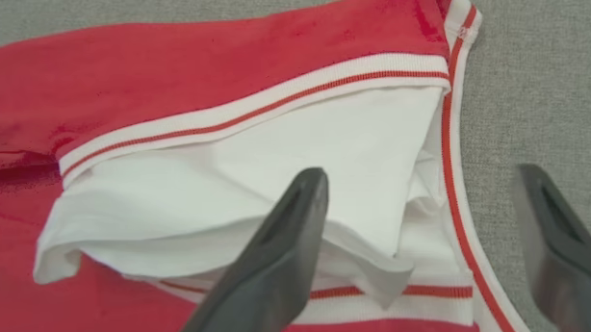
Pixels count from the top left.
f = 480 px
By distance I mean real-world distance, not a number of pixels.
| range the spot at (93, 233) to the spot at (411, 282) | 104 millimetres |
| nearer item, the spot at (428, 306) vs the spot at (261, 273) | the spot at (261, 273) |
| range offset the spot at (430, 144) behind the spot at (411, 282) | 25 millimetres |
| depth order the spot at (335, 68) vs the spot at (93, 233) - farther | the spot at (335, 68) |
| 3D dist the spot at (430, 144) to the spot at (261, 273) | 122 millimetres |
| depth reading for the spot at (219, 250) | 162 millimetres |
